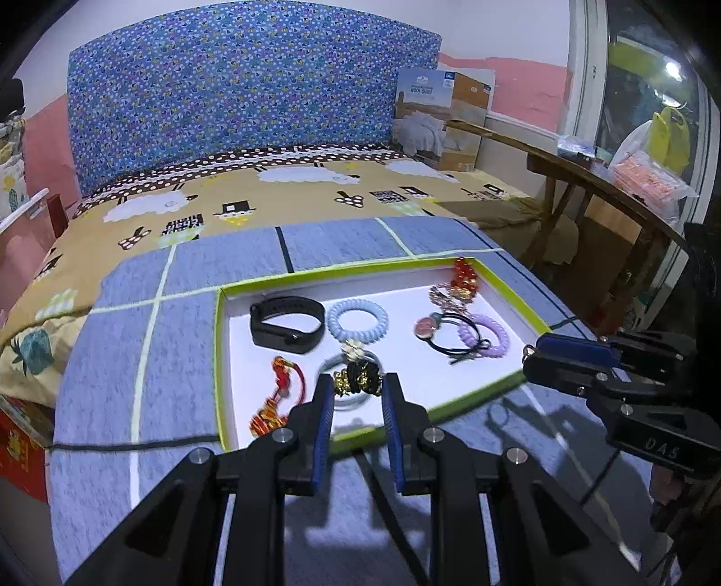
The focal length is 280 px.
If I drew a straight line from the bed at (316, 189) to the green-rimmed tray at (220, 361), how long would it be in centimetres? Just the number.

68.8

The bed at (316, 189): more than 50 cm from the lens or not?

Yep

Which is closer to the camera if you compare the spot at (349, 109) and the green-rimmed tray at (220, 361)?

green-rimmed tray at (220, 361)

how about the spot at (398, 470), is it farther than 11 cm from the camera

Nope

